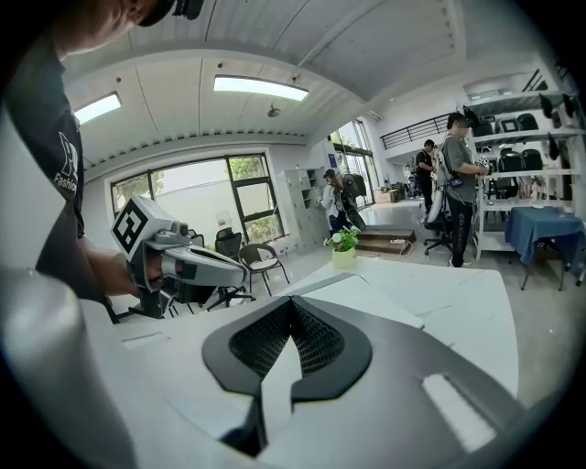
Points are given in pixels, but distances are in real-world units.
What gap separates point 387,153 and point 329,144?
2833 millimetres

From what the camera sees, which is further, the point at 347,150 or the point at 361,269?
the point at 347,150

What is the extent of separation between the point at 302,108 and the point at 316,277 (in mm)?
2997

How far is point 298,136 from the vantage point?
3.265m

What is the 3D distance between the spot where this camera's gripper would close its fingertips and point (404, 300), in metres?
0.405

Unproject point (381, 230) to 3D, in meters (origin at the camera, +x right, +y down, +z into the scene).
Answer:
(1.757, 0.014, 2.523)

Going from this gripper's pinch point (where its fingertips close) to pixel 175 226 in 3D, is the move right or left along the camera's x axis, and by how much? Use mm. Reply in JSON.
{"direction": "left", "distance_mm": 168}

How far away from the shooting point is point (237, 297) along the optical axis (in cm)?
170.1

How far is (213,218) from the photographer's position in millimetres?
2698

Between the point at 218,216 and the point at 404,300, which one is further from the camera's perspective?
the point at 218,216

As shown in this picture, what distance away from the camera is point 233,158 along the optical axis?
9.242ft

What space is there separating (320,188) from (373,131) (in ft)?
13.352

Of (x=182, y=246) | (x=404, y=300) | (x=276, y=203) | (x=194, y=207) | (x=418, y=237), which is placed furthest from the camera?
(x=276, y=203)

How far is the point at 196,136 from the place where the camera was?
2.044m

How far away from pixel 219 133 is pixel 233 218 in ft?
5.947

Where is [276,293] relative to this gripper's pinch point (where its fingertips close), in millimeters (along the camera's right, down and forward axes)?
(-228, 828, 1695)

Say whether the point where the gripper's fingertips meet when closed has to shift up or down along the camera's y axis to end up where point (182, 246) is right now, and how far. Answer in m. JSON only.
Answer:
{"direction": "up", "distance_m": 0.028}

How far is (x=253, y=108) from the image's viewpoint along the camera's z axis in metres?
1.864

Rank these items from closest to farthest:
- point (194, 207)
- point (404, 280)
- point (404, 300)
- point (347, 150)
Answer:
1. point (404, 300)
2. point (404, 280)
3. point (194, 207)
4. point (347, 150)

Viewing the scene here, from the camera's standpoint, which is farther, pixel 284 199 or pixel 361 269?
pixel 284 199

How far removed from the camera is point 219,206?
274.3 centimetres

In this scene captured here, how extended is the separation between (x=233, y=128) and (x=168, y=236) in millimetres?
3120

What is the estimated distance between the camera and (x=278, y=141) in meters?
2.984

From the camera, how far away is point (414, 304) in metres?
0.279

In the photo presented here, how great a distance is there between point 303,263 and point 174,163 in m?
3.332

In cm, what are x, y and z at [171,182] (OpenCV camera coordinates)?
(-251.8, -96.7, 222.4)

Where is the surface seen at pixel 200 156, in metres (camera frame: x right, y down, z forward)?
(-1.933, -1.513, 2.335)
